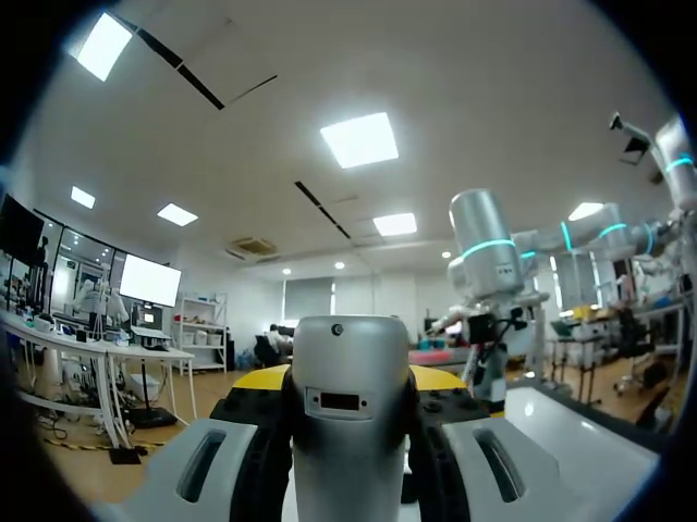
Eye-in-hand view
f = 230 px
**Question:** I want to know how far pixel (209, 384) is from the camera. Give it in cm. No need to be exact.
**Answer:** 282 cm

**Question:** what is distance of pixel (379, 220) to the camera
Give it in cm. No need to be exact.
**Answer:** 342 cm

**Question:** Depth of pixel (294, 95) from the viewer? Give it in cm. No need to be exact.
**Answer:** 139 cm

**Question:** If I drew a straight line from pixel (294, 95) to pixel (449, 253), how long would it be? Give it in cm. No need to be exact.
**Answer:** 408 cm

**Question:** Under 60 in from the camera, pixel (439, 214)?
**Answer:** No

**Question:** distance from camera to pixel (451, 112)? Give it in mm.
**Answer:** 1521 mm

